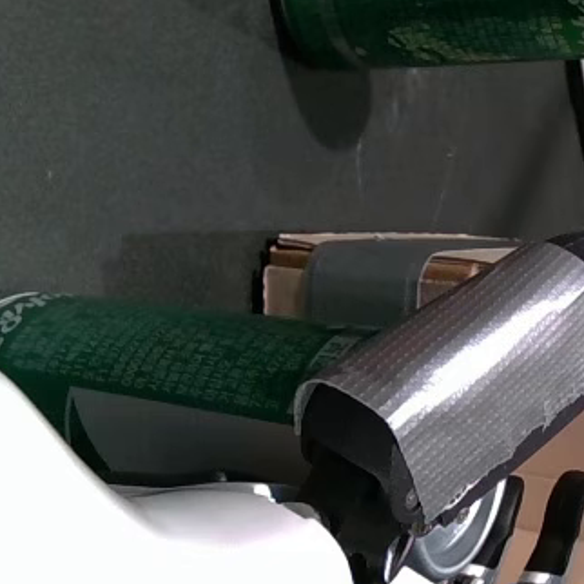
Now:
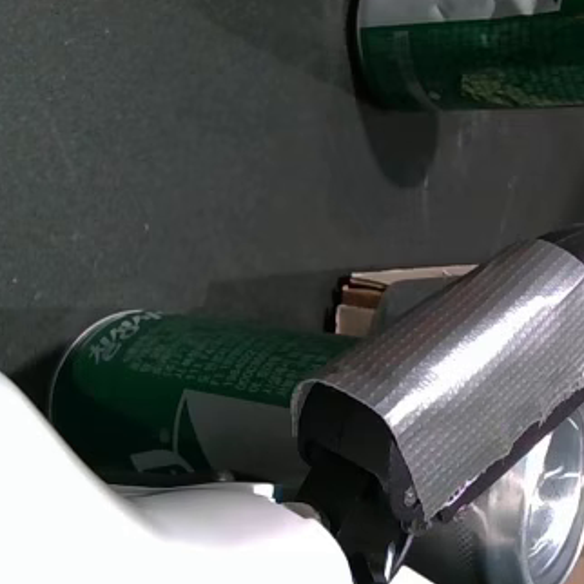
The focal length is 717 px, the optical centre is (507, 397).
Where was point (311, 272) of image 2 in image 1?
[235, 232]
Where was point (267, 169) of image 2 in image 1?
[184, 122]
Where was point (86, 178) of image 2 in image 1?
out of view
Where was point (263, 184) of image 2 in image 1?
[181, 137]
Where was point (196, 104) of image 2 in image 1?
[103, 48]
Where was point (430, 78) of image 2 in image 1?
[355, 33]
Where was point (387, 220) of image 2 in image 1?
[318, 182]
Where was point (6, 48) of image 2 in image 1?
out of view
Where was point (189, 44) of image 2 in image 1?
out of view
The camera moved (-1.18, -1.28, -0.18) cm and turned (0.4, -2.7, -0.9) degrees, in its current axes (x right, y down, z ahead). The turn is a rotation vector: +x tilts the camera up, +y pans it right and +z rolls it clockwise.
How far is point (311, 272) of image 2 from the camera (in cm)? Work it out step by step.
Match in image 1: (235, 232)
Lens distortion: small
Without the rotation = (235, 232) rotated by (-0.4, 2.7, 0.9) degrees = (276, 236)
Disparity in y = 236 − 272 = -36 px
Pixels from centre = 236 − 397 = -161 px
Depth = (focal length × move down − pixels from centre × move ahead) / disparity = (717 × (-1.28) − (-161) × (-0.18)) / (-36) = (-917.76 − 28.98) / (-36) = -946.74 / (-36) = 26.3 cm
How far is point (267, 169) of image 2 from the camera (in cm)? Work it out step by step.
Match in image 1: (184, 122)
Lens distortion: small
Without the rotation = (184, 122) rotated by (-0.4, 2.7, 0.9) degrees = (229, 128)
Disparity in y = 128 − 169 = -41 px
Pixels from centre = 128 − 397 = -269 px
Depth = (focal length × move down − pixels from centre × move ahead) / disparity = (717 × (-1.28) − (-269) × (-0.18)) / (-41) = (-917.76 − 48.42) / (-41) = -966.18 / (-41) = 23.6 cm
